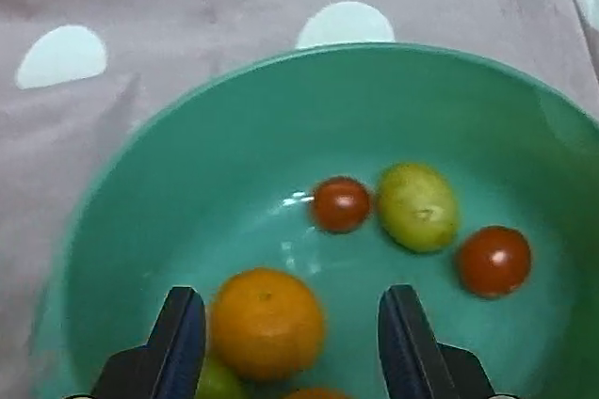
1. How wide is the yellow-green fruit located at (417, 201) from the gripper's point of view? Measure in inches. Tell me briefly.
The yellow-green fruit located at (417, 201) measures 1.4 in across.
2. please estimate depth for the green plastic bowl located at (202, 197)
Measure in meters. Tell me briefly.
The z-distance from the camera to the green plastic bowl located at (202, 197) is 0.266 m.
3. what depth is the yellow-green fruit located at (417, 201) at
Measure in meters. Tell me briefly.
The camera sees the yellow-green fruit located at (417, 201) at a depth of 0.250 m.
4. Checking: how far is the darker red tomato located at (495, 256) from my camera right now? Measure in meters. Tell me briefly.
The darker red tomato located at (495, 256) is at a depth of 0.232 m.
